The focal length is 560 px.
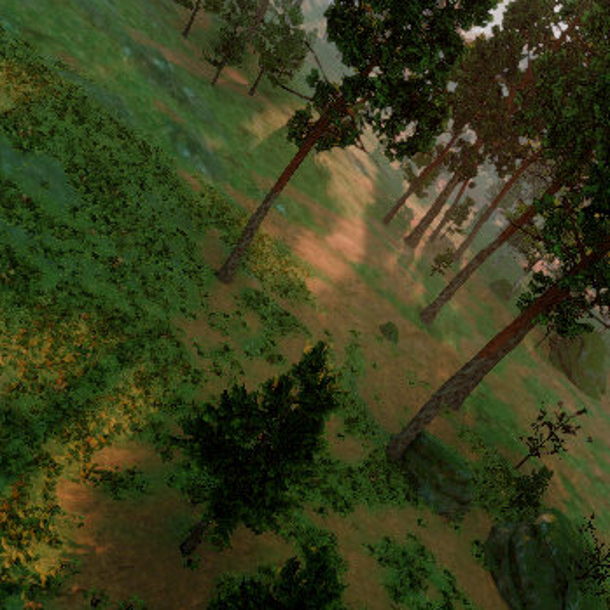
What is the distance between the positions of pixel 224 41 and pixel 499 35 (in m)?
24.0

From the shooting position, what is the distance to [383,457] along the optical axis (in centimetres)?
3005

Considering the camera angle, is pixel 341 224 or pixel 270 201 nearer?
pixel 270 201

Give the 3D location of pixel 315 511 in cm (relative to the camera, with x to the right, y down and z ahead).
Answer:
(56, 899, 2421)

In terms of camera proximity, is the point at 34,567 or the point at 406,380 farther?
the point at 406,380

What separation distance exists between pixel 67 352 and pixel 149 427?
165 inches

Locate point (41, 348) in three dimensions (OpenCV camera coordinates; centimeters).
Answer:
(-951, 164, 2185)

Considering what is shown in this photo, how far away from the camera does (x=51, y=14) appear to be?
37564mm

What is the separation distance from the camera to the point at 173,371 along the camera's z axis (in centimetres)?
2558

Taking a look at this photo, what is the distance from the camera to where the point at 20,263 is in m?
23.8

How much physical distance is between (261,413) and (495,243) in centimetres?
3151

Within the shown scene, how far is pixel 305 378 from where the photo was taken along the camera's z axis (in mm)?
15397

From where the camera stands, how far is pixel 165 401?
24329mm

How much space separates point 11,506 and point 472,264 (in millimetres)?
35104

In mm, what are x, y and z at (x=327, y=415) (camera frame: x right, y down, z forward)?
(729, 3207, 16172)

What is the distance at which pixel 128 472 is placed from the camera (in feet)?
68.6

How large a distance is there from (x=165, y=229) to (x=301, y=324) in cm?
935

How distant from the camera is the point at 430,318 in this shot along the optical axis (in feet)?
150

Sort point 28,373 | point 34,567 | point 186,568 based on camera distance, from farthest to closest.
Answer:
point 28,373 → point 186,568 → point 34,567

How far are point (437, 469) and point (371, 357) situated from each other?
10155 millimetres

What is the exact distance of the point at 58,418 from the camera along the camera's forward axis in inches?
817

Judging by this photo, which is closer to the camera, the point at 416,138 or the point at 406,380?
the point at 416,138

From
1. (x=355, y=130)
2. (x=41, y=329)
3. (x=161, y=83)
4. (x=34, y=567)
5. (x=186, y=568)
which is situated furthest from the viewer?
(x=161, y=83)
